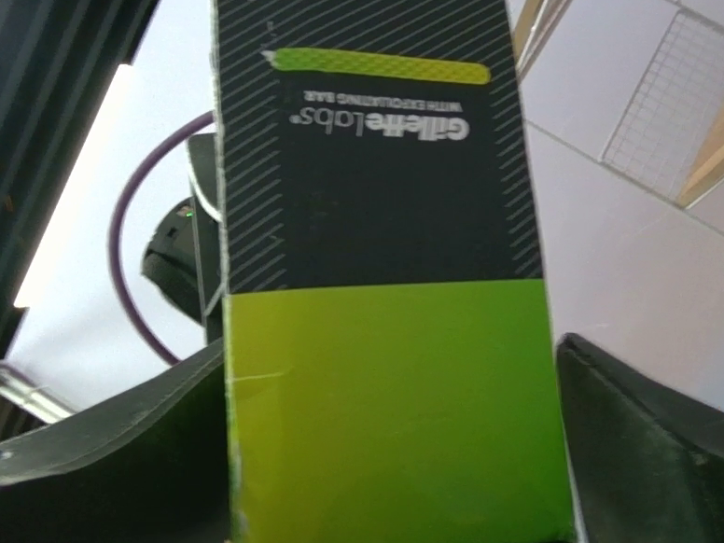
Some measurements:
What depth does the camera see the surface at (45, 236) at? 257.1 cm
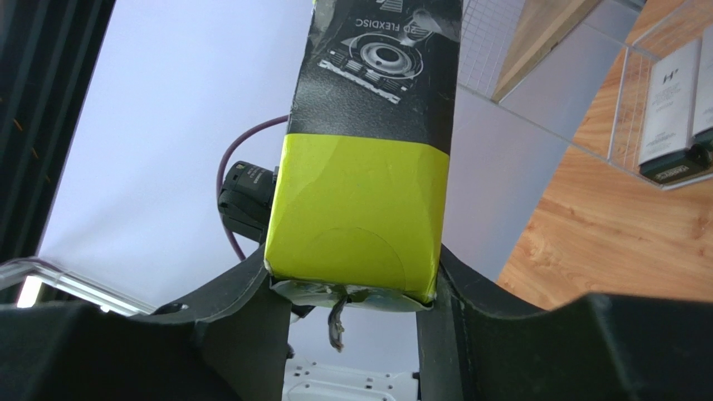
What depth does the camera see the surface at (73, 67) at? 196.1 cm
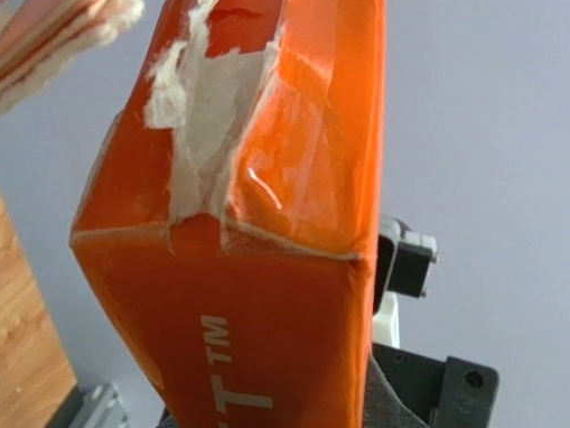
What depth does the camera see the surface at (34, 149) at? 69.4 cm
